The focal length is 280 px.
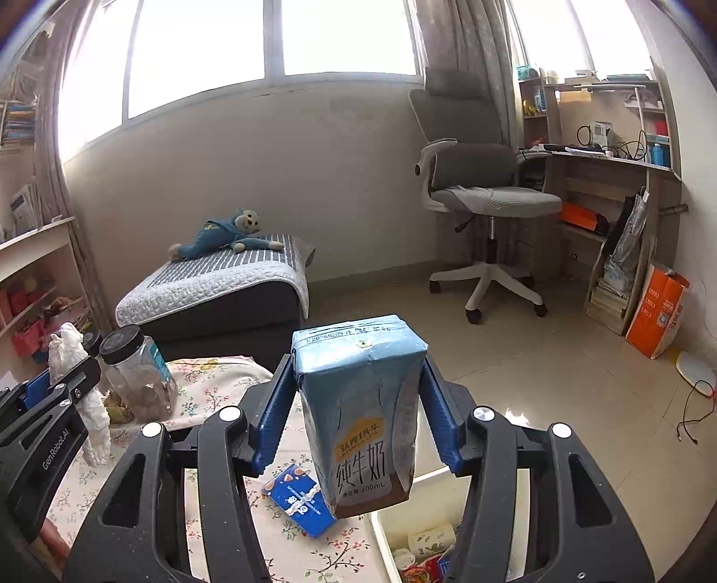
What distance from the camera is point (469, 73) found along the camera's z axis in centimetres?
100.6

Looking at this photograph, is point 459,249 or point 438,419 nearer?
point 438,419

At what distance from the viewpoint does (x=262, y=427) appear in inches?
2.87

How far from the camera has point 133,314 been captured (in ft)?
1.85

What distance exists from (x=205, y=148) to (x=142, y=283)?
658 mm

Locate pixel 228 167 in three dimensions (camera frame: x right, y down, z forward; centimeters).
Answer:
(-56.6, -54.3, 101.7)

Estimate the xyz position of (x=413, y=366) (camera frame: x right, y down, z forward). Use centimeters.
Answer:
(2.0, 2.7, 9.8)

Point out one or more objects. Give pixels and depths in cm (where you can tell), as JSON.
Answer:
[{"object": "white trash bin", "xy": [425, 533]}, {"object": "blue snack box", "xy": [297, 500], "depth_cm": 23.7}, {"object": "office chair", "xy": [483, 202], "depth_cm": 80.2}]

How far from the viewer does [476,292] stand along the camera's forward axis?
1.05 m

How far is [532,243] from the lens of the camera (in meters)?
1.22

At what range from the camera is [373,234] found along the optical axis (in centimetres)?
132.6

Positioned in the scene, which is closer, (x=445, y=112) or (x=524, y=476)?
(x=524, y=476)

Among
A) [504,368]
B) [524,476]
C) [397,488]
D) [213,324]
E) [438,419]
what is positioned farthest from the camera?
[504,368]

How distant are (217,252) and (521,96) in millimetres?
1897

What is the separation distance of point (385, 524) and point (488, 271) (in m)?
1.09

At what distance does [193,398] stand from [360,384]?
0.46 m

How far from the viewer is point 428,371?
0.324 ft

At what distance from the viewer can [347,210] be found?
1.25m
